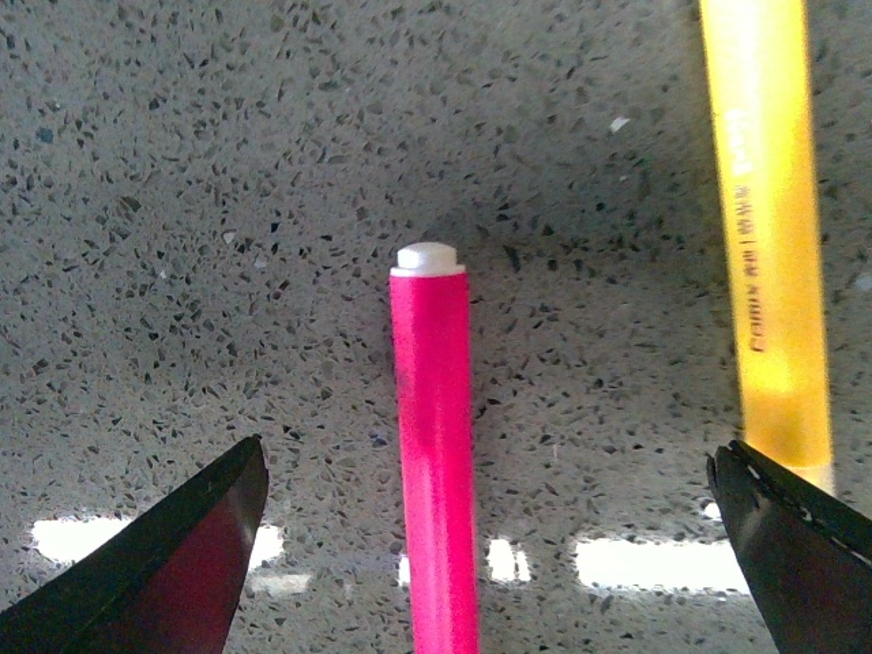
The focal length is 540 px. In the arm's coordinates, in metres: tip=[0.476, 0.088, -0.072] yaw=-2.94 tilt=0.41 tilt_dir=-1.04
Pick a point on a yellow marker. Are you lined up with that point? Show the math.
Yellow marker: pixel (755, 37)
Where the gripper would land: (484, 420)
Error right in the image ≈ 0.043 m
Error up in the image ≈ 0.073 m
Image right, in the arm's axes = (cos(yaw), sin(yaw)) = (cos(-2.94), sin(-2.94)) = (-0.980, -0.200)
Image up, in the arm's axes = (-sin(yaw), cos(yaw)) = (0.200, -0.980)
Move = error right · image right + error up · image up = 0.043 · (-0.980, -0.200) + 0.073 · (0.200, -0.980) = (-0.028, -0.080) m
Target = tip + move = (0.476, 0.088) + (-0.028, -0.080) = (0.448, 0.008) m
Distance to move = √((-0.028)² + (-0.080)²) = 0.085 m
Lined up (within 0.02 m)? 0.085 ≥ 0.02, so no
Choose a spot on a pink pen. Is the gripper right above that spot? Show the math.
Pink pen: pixel (428, 279)
Where the gripper would land: (484, 420)
Error right in the image ≈ -0.011 m
Error up in the image ≈ 0.031 m
Image right, in the arm's axes = (cos(yaw), sin(yaw)) = (cos(-2.94), sin(-2.94)) = (-0.980, -0.200)
Image up, in the arm's axes = (-sin(yaw), cos(yaw)) = (0.200, -0.980)
Move = error right · image right + error up · image up = -0.011 · (-0.980, -0.200) + 0.031 · (0.200, -0.980) = (0.017, -0.028) m
Target = tip + move = (0.476, 0.088) + (0.017, -0.028) = (0.493, 0.060) m
Distance to move = √(0.017² + (-0.028)²) = 0.033 m
Lined up (within 0.02 m)? 0.033 ≥ 0.02, so no
